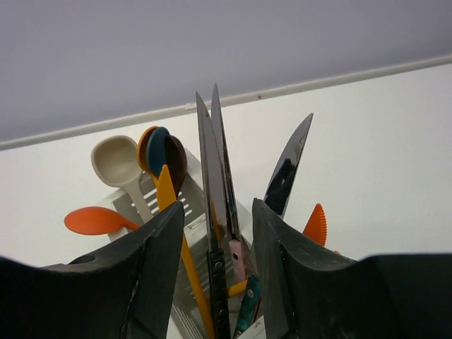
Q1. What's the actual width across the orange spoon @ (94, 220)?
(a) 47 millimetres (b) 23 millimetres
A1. b

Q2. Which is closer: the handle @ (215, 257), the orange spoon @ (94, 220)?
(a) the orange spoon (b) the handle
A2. b

